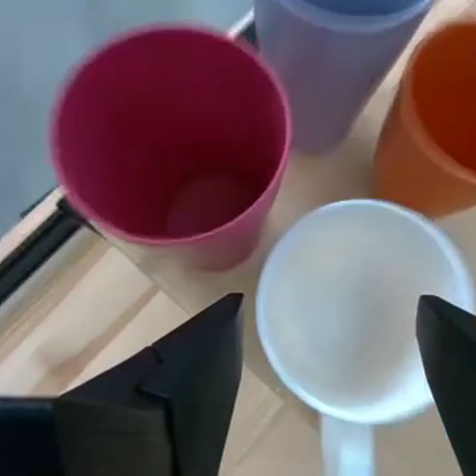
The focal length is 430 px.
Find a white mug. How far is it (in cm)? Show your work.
Pixel: (364, 257)
Opposite edges: (315, 210), (417, 413)
Size in pixels = √((417 − 315)² + (413 − 210)²) = 227 px
Physical size ≈ 8.7 cm
Distance from the camera = focal length × physical size / size in pixels = 430 × 8.7 / 227 = 16.5 cm
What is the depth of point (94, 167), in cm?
15.5
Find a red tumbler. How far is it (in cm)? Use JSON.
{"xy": [169, 134], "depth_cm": 19.5}
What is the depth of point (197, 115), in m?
0.187
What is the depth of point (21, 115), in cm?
136.0
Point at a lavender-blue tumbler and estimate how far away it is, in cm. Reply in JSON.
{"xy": [333, 41], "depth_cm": 16.1}
